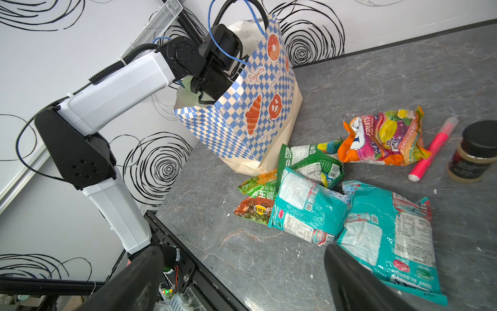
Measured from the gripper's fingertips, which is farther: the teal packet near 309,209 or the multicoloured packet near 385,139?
the multicoloured packet

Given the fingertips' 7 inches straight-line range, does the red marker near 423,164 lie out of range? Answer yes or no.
yes

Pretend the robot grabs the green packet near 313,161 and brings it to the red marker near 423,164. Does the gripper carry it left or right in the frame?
right

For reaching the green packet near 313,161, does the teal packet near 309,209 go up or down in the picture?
up

